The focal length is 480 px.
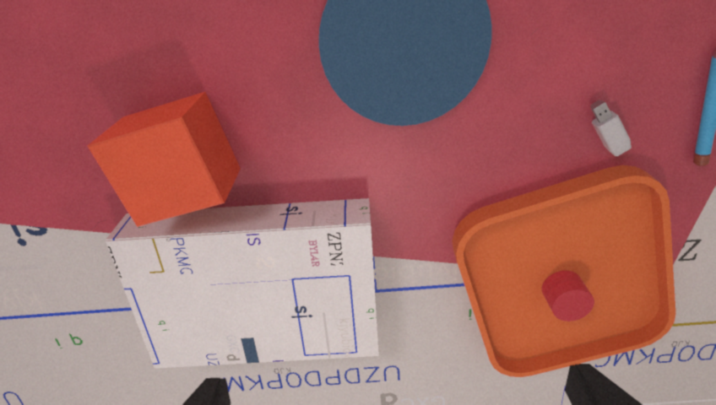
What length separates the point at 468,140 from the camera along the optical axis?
0.324m

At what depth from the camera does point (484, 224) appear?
1.105ft

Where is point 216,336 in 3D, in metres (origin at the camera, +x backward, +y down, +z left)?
(-0.361, 0.100, 0.106)

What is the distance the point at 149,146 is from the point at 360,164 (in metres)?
0.134

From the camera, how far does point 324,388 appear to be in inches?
17.44

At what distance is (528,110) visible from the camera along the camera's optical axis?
1.031 feet

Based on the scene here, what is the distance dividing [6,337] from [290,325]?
0.254 meters

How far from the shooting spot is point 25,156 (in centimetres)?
32.6

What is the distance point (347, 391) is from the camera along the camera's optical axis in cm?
44.5

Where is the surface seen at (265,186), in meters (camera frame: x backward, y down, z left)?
(-0.339, -0.012, 0.065)

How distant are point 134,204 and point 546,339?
0.339 meters

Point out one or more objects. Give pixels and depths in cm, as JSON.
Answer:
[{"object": "book", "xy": [252, 283], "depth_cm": 33.7}, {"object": "pen", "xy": [707, 120], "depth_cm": 31.1}, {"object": "cylinder", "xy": [567, 295], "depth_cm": 35.6}, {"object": "plug", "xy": [610, 129], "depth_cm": 30.9}, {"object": "coaster", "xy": [404, 55], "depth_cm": 29.2}, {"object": "block", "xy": [168, 159], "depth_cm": 27.3}]

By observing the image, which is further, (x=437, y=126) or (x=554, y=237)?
(x=554, y=237)

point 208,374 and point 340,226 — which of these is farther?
point 208,374

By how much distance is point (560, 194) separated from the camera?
0.329 m

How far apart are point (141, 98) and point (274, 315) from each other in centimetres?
17.4

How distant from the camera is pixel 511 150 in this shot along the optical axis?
32.8cm

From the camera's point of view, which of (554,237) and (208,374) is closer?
(554,237)
